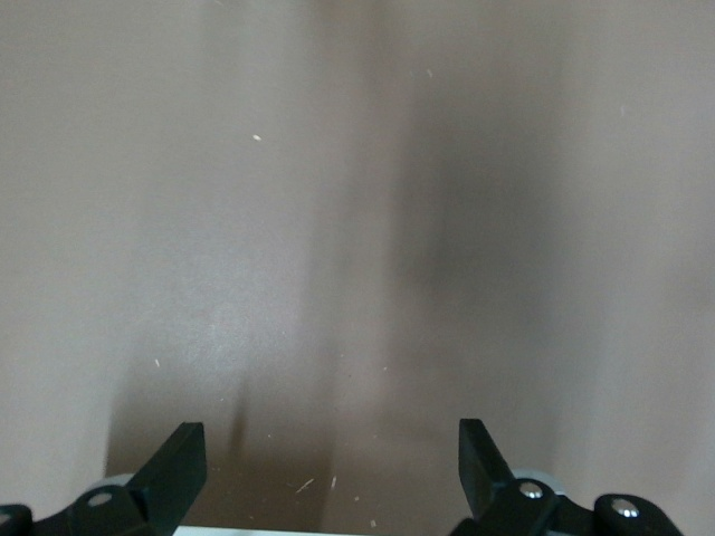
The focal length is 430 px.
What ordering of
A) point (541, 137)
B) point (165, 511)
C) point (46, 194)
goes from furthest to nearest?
1. point (541, 137)
2. point (46, 194)
3. point (165, 511)

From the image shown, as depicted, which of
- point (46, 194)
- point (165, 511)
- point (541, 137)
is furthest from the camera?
point (541, 137)

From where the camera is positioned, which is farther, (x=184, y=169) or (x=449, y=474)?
(x=449, y=474)

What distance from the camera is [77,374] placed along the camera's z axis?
0.323m

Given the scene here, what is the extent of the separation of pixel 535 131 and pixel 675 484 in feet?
1.089

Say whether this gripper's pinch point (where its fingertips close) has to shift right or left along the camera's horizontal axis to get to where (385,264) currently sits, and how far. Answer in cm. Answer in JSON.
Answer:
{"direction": "right", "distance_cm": 3.0}

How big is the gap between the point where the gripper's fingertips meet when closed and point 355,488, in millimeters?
215

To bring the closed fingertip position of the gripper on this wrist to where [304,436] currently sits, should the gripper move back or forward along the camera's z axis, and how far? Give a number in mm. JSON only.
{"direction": "forward", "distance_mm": 178}

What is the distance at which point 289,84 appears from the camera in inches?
13.26

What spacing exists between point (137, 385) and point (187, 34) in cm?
27.1

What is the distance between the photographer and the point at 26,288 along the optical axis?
319 millimetres

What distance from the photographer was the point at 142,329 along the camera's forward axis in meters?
0.328

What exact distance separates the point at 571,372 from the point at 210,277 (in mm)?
308

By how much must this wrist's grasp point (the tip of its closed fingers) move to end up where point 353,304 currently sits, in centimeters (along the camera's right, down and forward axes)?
(0.4, -3.7, 18.1)

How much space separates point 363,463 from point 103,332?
0.226 meters

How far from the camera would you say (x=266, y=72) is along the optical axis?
335 millimetres

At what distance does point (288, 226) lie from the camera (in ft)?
1.111

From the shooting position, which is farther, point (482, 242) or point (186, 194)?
point (482, 242)

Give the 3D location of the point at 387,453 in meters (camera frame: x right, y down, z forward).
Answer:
(0.021, 0.147, 0.350)

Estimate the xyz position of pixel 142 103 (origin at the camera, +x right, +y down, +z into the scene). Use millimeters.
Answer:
(-165, -128, 325)

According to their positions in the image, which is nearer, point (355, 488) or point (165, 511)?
point (165, 511)

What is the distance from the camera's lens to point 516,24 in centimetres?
35.6

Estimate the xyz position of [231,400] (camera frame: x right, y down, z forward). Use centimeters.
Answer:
(-10.0, 9.9, 33.6)

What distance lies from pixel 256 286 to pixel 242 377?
0.072 m

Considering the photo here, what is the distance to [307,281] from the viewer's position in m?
0.341

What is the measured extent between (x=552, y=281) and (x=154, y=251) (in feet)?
1.053

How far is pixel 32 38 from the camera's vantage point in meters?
0.315
